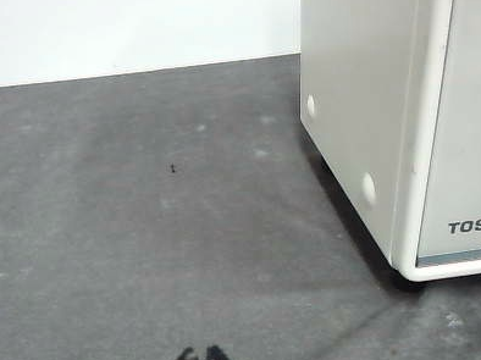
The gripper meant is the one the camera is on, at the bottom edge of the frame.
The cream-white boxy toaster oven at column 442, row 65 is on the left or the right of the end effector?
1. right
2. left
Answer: 1.
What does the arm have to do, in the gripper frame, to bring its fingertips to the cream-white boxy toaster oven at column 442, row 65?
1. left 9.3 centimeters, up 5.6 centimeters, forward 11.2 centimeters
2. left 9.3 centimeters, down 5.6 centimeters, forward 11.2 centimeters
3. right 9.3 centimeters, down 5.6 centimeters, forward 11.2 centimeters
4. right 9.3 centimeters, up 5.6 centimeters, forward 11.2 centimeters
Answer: 4.
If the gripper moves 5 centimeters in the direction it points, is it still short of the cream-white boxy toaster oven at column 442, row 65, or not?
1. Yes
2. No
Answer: 1.
